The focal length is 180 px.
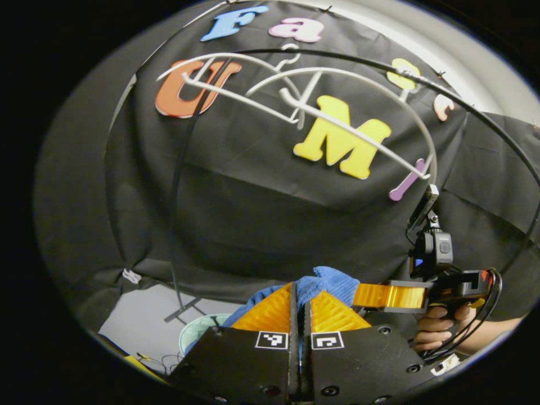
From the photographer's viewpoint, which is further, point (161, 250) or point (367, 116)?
point (161, 250)

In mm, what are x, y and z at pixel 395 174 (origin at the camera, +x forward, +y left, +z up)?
(637, -543, 148)

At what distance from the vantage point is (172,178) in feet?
1.999

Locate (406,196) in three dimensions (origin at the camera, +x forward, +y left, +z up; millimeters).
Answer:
(658, -626, 38)

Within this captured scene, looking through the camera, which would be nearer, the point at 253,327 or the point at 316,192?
the point at 253,327

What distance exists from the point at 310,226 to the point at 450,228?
2.433ft

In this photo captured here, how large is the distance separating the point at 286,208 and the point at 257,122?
37.0 cm

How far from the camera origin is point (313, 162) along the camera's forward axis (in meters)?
0.611

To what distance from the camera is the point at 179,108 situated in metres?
0.488

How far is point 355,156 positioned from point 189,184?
63.4 cm

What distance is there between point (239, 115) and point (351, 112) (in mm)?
395

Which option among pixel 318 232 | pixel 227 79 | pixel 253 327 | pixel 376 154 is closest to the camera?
pixel 253 327

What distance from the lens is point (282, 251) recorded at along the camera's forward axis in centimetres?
80.0

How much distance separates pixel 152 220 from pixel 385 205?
108.8 centimetres

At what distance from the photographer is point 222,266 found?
848mm

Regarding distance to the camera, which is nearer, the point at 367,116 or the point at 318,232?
the point at 367,116

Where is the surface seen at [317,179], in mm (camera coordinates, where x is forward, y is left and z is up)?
(640, -173, 96)

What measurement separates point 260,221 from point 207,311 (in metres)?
0.769

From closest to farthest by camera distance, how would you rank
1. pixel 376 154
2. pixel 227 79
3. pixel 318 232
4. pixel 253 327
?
pixel 253 327 < pixel 227 79 < pixel 376 154 < pixel 318 232

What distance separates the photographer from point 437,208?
1.947 feet

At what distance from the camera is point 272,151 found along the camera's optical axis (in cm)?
58.5

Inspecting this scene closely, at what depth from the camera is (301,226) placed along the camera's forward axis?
2.392 ft

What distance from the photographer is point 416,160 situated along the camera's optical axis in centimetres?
59.2
